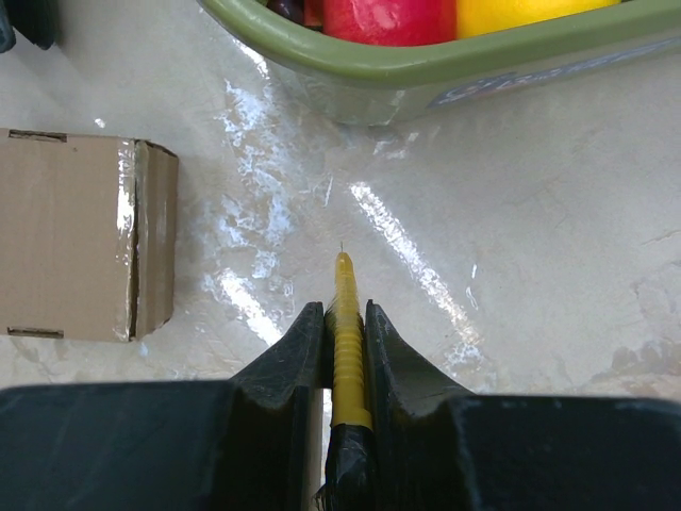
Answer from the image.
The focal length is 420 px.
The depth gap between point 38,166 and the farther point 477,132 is 64 mm.
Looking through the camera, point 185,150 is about 278 mm away.
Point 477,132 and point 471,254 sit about 83 mm from each other.
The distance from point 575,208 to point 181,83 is 279 mm.
